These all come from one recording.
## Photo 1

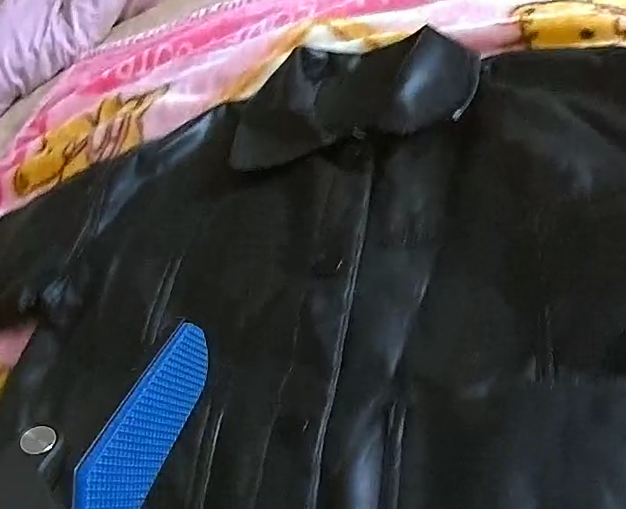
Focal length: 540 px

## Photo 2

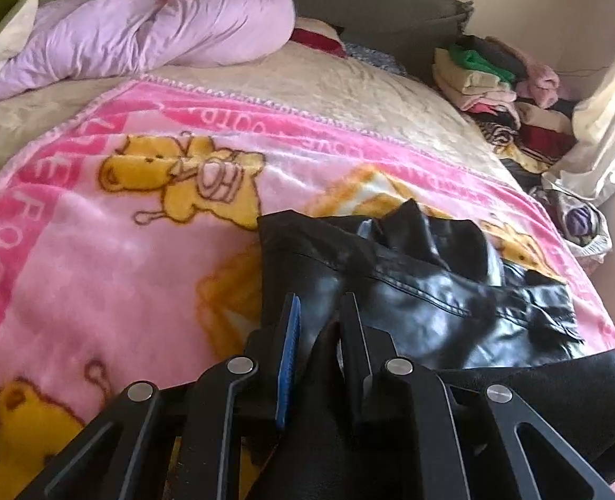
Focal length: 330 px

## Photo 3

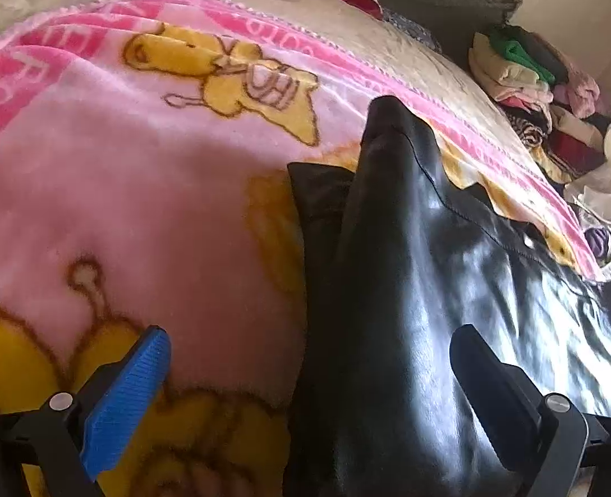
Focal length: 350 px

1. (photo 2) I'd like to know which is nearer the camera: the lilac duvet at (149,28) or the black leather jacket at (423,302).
The black leather jacket
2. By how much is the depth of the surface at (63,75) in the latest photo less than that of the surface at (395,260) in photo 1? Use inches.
5.2in
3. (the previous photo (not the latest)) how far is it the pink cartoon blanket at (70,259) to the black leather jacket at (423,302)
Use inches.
Approx. 12.5in
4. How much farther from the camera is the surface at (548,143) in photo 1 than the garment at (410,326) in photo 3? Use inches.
6.8in
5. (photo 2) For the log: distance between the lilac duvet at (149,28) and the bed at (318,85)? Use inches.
Approx. 20.2in
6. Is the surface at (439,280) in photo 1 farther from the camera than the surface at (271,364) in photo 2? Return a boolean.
True
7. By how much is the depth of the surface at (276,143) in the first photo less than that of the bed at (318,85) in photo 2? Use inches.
18.2in
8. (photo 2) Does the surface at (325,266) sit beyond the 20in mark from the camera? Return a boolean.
False
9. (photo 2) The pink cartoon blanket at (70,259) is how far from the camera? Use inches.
Approx. 8.9in
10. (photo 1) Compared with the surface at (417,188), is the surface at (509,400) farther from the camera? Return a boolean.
False
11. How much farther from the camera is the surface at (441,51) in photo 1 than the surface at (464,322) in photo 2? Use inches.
4.4in
